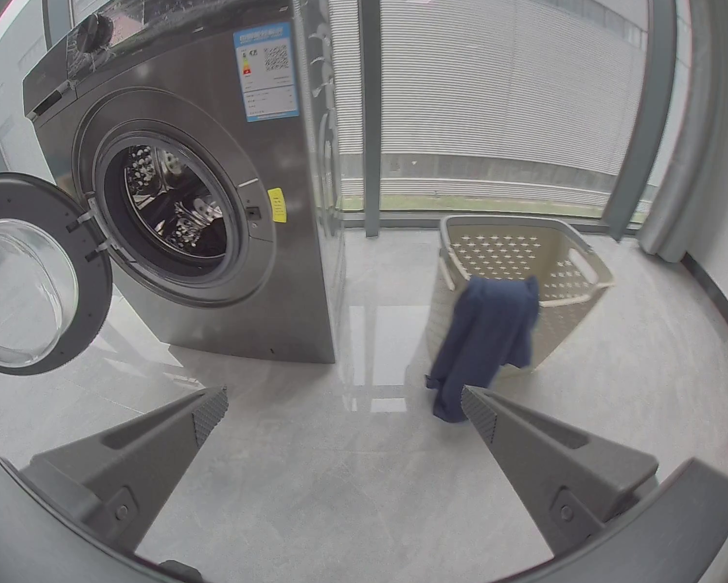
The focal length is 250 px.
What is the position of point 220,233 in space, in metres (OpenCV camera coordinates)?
(-0.334, -0.131, 0.521)

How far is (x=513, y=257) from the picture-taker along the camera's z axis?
64.3cm

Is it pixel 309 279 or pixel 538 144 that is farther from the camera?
pixel 538 144

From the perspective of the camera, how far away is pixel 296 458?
511 millimetres

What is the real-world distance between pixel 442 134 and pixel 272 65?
0.935 meters

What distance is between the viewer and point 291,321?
21.00 inches

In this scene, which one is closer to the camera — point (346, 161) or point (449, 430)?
point (449, 430)

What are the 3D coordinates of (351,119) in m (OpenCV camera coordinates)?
(-0.036, -0.660, 0.841)

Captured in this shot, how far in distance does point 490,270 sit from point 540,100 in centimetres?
86.4

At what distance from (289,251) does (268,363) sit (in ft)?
1.376

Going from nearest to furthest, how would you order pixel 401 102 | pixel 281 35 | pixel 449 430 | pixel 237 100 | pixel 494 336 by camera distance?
pixel 281 35 → pixel 237 100 → pixel 494 336 → pixel 449 430 → pixel 401 102

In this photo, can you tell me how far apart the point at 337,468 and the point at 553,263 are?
0.743m

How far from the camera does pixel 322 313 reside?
1.677ft

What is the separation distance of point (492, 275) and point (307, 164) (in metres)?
0.606

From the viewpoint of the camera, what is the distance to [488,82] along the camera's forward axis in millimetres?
757

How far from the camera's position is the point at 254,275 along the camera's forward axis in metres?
0.440

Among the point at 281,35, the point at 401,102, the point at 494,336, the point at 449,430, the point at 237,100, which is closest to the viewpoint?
the point at 281,35

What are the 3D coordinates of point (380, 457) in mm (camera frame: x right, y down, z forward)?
(43, 373, 522)

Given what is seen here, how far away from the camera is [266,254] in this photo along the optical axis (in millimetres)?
404

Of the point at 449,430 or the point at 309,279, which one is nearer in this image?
the point at 309,279

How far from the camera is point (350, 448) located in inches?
21.03

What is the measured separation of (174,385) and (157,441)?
0.769 metres

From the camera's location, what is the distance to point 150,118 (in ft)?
0.752
